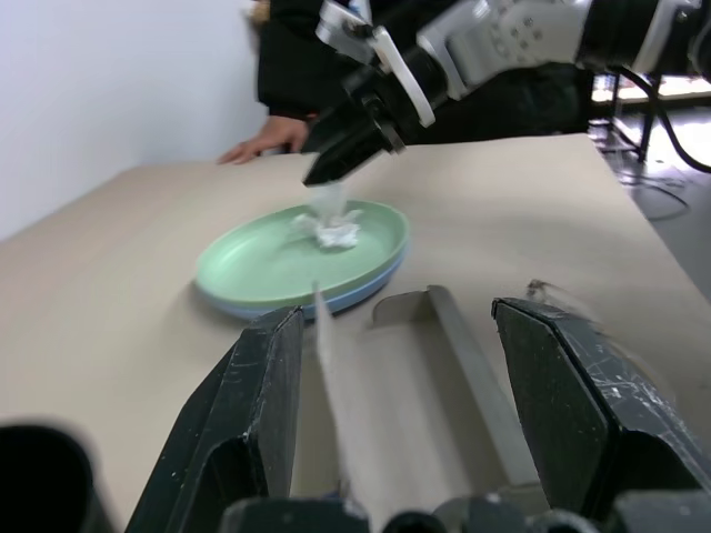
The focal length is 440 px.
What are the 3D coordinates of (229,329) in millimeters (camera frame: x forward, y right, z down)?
(336, -97, 47)

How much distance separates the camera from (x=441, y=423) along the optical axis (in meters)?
0.225

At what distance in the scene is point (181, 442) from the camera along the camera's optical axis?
0.060 metres

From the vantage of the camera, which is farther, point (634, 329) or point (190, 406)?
point (634, 329)

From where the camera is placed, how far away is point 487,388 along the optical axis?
222 mm

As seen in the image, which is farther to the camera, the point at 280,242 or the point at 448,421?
the point at 280,242

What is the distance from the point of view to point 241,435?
6.0 cm

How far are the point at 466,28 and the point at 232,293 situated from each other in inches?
10.71

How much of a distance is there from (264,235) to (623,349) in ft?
1.043

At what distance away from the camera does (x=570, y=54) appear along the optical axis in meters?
0.304

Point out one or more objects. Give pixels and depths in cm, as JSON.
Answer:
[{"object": "light blue plate", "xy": [333, 302], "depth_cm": 31.5}]

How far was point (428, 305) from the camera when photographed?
0.295 metres

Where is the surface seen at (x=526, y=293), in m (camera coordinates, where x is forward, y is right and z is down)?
(0.306, 0.120, 0.018)

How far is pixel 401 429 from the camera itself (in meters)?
0.228

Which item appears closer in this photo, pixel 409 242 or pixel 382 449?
pixel 382 449

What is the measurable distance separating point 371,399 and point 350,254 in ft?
0.535

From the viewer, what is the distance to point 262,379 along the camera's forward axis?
6.9 centimetres
